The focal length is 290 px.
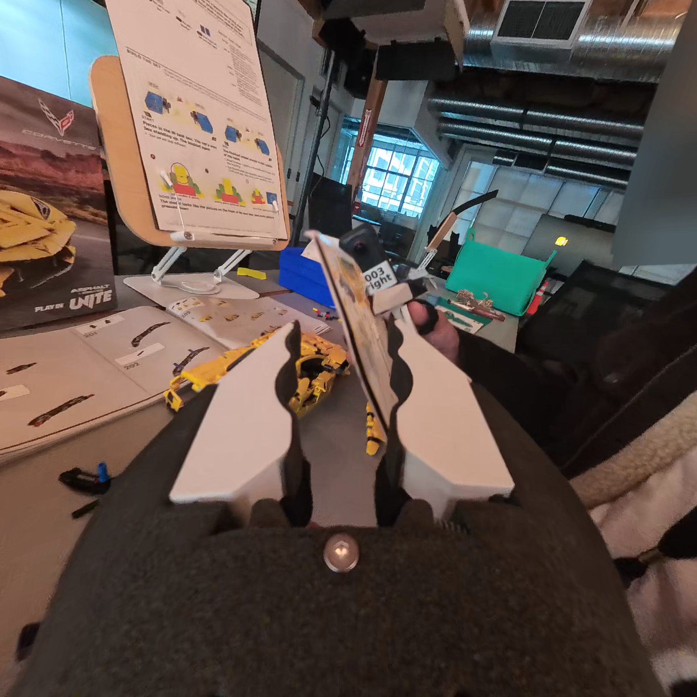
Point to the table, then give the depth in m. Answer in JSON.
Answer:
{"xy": [51, 534], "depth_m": 0.197}

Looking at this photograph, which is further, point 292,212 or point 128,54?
point 292,212

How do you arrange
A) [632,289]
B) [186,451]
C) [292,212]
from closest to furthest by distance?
[186,451] → [632,289] → [292,212]

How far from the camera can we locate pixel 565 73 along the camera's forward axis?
272.7cm

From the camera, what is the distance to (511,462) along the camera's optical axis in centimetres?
6.9

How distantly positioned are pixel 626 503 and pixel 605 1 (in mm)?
4718

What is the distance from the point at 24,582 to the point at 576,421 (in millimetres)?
497

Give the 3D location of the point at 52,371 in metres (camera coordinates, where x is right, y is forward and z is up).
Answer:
(-0.318, 0.315, -0.025)

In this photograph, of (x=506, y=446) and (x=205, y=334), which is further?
(x=205, y=334)

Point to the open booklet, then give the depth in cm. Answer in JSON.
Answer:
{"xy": [94, 369], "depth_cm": 33.3}

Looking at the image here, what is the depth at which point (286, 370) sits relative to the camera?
0.10m

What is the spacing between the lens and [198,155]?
486mm

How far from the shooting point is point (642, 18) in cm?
230.2

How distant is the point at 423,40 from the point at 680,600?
109.9cm

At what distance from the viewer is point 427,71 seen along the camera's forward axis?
0.77 metres

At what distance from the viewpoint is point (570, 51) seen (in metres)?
2.47

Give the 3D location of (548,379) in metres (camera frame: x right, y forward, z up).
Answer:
(0.284, 0.415, -0.044)

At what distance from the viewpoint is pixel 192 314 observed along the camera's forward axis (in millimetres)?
476

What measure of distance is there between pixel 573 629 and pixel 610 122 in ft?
19.29
